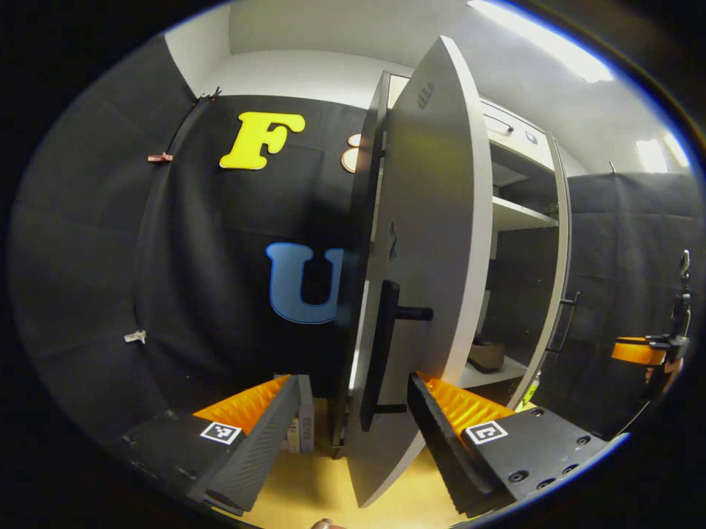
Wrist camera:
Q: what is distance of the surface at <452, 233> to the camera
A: 14.0 cm
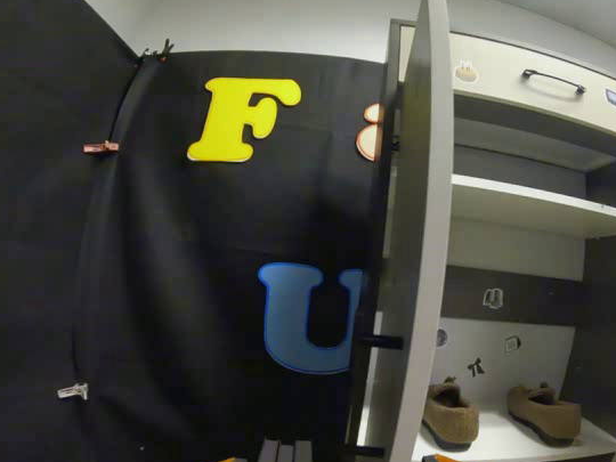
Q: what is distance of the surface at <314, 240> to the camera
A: 99.7 cm
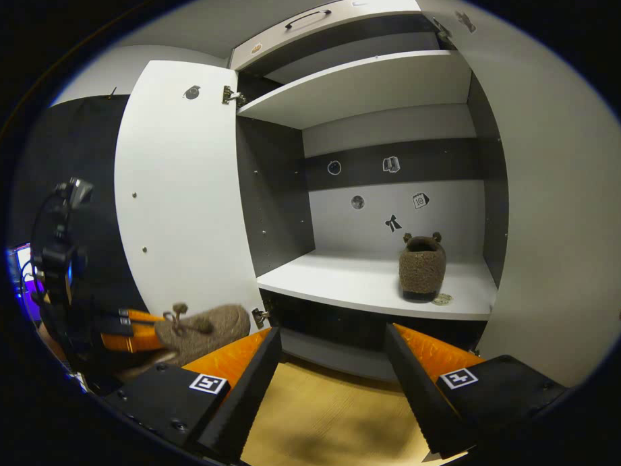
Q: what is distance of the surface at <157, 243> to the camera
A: 29.7 cm
